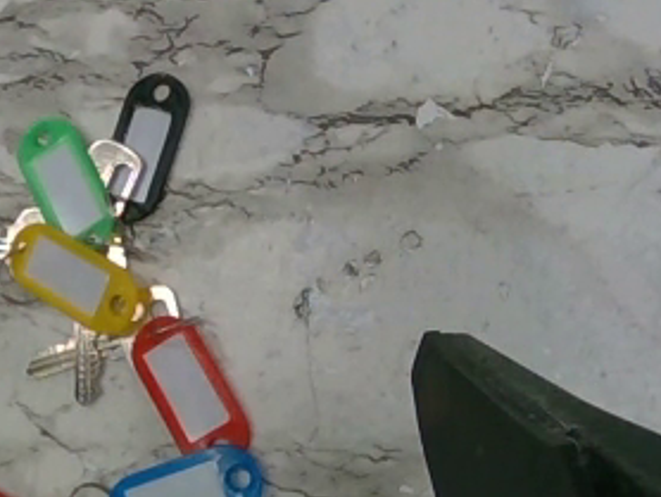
If I'm looking through this camera, how far away is the keys located at (72,277)?
=> 0.280 meters
What distance separates the surface at (82,181) from the camera?
=> 0.286 meters
Find the depth of the surface at (436,77).
=> 0.278 meters
Which object lies further away from the lens, the surface at (457,476) or the surface at (386,438)?
=> the surface at (386,438)
Estimate how far from the lens the surface at (262,376) is.
=> 0.273 meters
